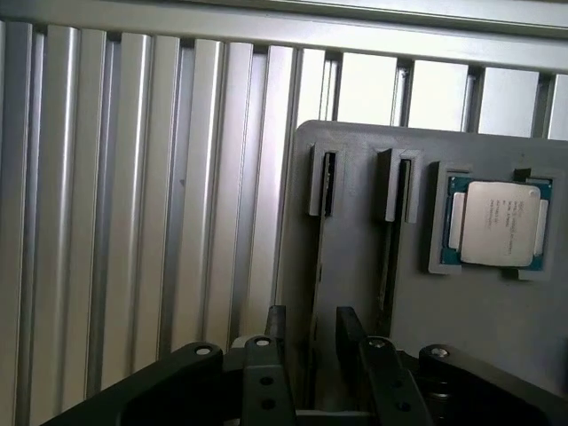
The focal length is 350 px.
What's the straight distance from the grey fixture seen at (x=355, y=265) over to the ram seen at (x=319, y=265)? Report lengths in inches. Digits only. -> 0.8
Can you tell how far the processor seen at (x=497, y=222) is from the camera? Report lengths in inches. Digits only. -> 6.9
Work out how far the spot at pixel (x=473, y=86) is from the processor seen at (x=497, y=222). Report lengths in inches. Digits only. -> 3.1
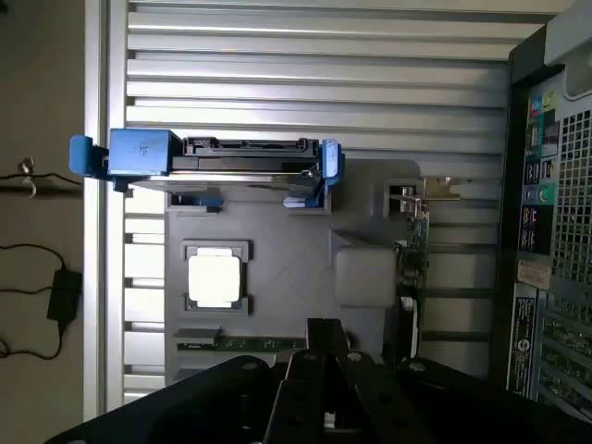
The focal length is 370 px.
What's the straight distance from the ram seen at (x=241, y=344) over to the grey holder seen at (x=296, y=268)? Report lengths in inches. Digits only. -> 3.1
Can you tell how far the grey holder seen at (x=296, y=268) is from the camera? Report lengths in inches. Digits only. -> 12.3
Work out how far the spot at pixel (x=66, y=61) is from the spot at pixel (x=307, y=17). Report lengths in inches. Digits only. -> 47.5
